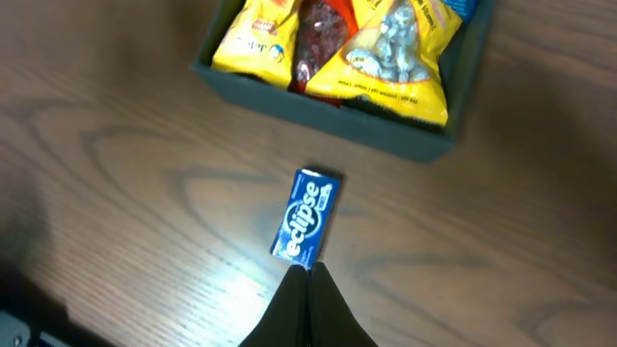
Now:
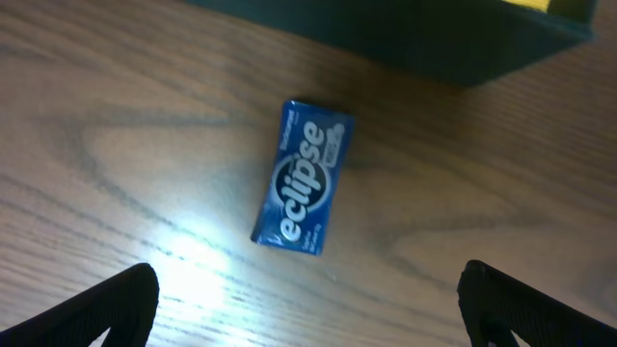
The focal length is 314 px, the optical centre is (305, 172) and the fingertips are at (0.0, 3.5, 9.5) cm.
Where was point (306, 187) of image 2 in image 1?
[305, 222]
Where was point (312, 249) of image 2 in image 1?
[306, 262]
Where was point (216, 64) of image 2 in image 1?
[262, 144]
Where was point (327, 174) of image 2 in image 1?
[319, 215]
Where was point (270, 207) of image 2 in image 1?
[282, 233]
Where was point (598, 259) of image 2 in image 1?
[532, 299]
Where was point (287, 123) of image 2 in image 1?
[297, 182]
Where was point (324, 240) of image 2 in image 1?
[315, 258]
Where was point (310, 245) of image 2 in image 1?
[305, 259]
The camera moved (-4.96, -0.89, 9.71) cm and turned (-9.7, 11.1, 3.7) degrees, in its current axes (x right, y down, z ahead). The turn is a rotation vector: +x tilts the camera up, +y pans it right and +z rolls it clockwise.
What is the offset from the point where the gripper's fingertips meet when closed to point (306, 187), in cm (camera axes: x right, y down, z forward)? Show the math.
Same point in image 1: (305, 222)
Lens distortion: small
Corrected for the turn = (305, 222) rotated by (9.7, -11.1, -3.7) degrees = (245, 171)
Shift in x = 245 - 306 = -61 px
Pixels from centre = 245 - 305 = -60 px
Depth = (focal length * move right - pixels from centre * move ahead) / shift = (314 * (-4.96) - (-60) * 9.71) / (-61) = (-1557.44 - (-582.6)) / (-61) = -974.84 / (-61) = 16.0 cm
Right of the camera = (x - centre x) * depth / focal length = (306 - 305) * 16.0 / 314 = 0.1 cm
Down from the camera = (y - centre y) * depth / focal length = (187 - 172) * 16.0 / 314 = 0.8 cm
Offset = (right, down, depth) - fingertips = (0.1, 0.8, 16.0) - (0.0, 3.5, 9.5) = (0.1, -2.7, 6.5) cm
Is that point where the fingertips would close? no
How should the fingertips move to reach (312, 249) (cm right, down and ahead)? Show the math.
Same point in image 1: (306, 262)
Lens distortion: small
Corrected for the turn = (306, 262) rotated by (9.7, -11.1, -3.7) degrees = (249, 209)
Shift in x = 249 - 312 = -63 px
Pixels from centre = 249 - 305 = -56 px
Depth = (focal length * move right - pixels from centre * move ahead) / shift = (314 * (-4.96) - (-56) * 9.71) / (-63) = (-1557.44 - (-543.76)) / (-63) = -1013.68 / (-63) = 16.1 cm
Right of the camera = (x - centre x) * depth / focal length = (312 - 305) * 16.1 / 314 = 0.4 cm
Down from the camera = (y - centre y) * depth / focal length = (249 - 172) * 16.1 / 314 = 3.9 cm
Offset = (right, down, depth) - fingertips = (0.4, 3.9, 16.1) - (0.0, 3.5, 9.5) = (0.4, 0.4, 6.6) cm
Is that point where the fingertips would close? no
